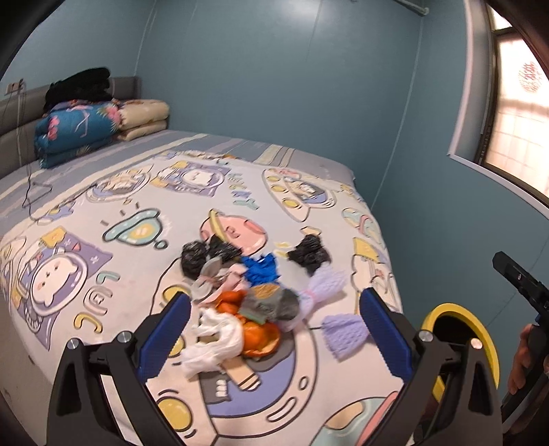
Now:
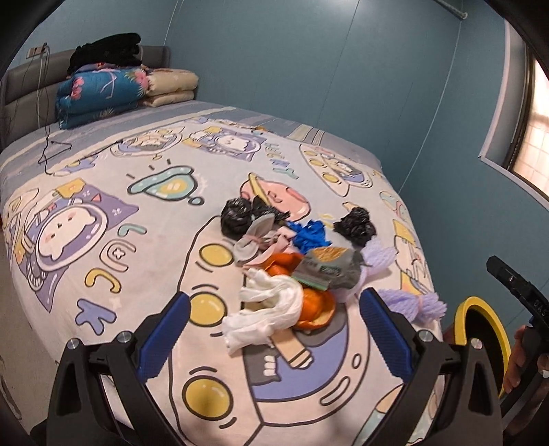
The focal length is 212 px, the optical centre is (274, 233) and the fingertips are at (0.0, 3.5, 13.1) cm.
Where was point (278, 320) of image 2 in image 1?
[220, 352]
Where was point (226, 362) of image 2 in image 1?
[186, 385]
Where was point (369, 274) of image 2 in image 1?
[317, 302]
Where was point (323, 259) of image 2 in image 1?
[260, 296]
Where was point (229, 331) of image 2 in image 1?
[184, 361]
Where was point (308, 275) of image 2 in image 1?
[250, 310]
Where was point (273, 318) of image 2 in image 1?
[216, 350]
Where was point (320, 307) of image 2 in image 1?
[265, 337]
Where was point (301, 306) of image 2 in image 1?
[241, 339]
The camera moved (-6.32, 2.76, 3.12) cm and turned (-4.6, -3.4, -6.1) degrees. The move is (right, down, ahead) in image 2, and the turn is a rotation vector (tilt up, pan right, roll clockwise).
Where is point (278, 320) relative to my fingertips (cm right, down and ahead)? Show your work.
Match in image 1: (220, 352)
Lens distortion: too large to triangulate
Estimated depth: about 18.7 cm
Right of the camera: about 0.3 cm
Down from the camera: about 8.2 cm
Offset = (right, down, depth) - fingertips = (0.3, 8.2, 18.7) - (0.0, 3.5, 13.1) = (0.3, 4.7, 5.6) cm
Between the fingers? no
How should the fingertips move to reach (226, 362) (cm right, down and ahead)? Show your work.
Match in image 1: (186, 385)
Lens distortion: too large to triangulate
Estimated depth: about 17.1 cm
Right of the camera: about -4.6 cm
Down from the camera: about 12.3 cm
Offset = (right, down, depth) - fingertips = (-4.6, 12.3, 17.1) - (0.0, 3.5, 13.1) = (-4.6, 8.8, 4.0) cm
Between the fingers? no
